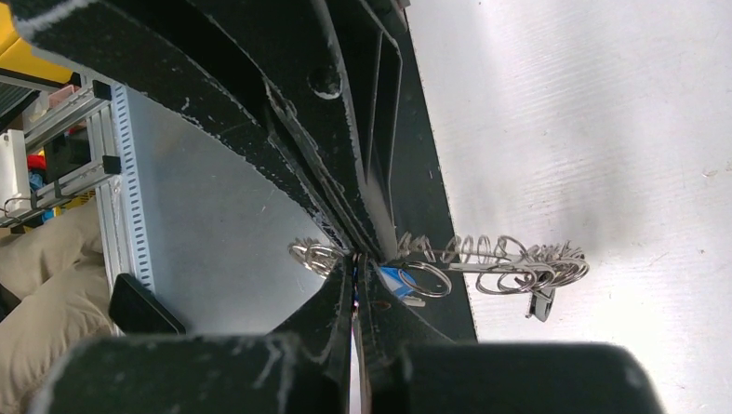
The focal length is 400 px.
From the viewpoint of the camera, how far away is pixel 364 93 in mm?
129

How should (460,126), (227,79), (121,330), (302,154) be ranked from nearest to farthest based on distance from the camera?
(227,79)
(302,154)
(460,126)
(121,330)

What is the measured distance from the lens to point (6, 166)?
72.4 cm

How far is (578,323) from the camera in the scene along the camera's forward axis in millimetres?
322

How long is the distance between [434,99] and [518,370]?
1.219ft

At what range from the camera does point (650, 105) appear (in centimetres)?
30.1

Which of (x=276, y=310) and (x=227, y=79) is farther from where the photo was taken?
(x=276, y=310)

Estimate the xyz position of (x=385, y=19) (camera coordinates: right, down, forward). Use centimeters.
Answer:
(0.6, -6.1, 13.1)

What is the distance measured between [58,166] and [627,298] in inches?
34.53

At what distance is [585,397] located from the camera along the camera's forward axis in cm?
3.0

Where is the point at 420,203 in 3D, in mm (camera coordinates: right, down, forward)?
(52, -3, 386)

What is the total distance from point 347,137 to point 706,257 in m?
0.31

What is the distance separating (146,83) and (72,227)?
2.514 ft

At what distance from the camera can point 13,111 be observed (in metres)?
2.35

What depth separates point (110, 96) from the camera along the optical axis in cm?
63.3

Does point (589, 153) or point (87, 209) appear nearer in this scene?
point (589, 153)

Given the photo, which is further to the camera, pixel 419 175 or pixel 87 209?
pixel 87 209

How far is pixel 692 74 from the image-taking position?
29.0 centimetres

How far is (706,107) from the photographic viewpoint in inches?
11.26

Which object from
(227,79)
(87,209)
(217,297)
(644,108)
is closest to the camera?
(227,79)

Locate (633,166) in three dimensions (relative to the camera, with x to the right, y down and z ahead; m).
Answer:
(0.203, -0.030, 0.306)

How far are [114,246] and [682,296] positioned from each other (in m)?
0.72

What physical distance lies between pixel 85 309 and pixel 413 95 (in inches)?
24.60
